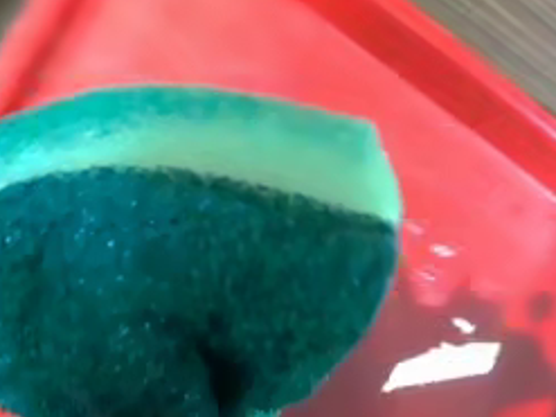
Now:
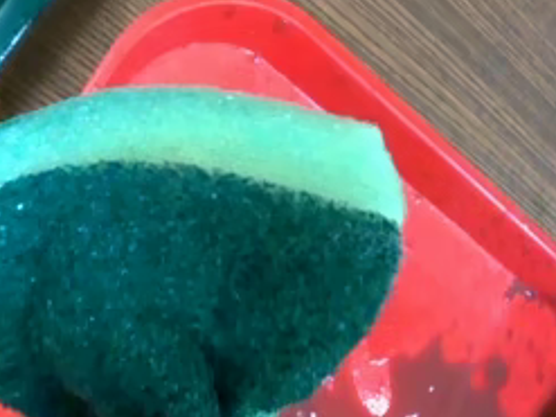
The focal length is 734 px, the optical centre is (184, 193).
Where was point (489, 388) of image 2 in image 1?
[531, 320]
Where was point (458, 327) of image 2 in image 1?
[493, 256]
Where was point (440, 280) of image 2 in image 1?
[469, 207]
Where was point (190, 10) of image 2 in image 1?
out of view
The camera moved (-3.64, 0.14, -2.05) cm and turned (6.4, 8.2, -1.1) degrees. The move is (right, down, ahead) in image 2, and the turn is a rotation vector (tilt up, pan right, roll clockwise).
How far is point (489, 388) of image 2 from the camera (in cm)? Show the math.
In image 1: (531, 320)
Lens distortion: small
Without the rotation = (531, 320) rotated by (-6.4, -8.2, 1.1) degrees = (414, 403)
Disparity in x = 414 − 489 = -75 px
Pixels from centre = 414 − 184 = 230 px
Depth = (focal length × move right − pixels from centre × move ahead) ÷ disparity = (734 × (-3.64) − 230 × (-2.05)) ÷ (-75) = (-2671.76 − (-471.5)) ÷ (-75) = -2200.26 ÷ (-75) = 29.3 cm
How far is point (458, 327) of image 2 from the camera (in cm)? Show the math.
In image 1: (493, 256)
Lens distortion: small
Without the rotation = (493, 256) rotated by (-6.4, -8.2, 1.1) degrees = (377, 340)
Disparity in x = 377 − 458 = -81 px
Pixels from centre = 377 − 184 = 193 px
Depth = (focal length × move right − pixels from centre × move ahead) ÷ disparity = (734 × (-3.64) − 193 × (-2.05)) ÷ (-81) = (-2671.76 − (-395.65)) ÷ (-81) = -2276.11 ÷ (-81) = 28.1 cm
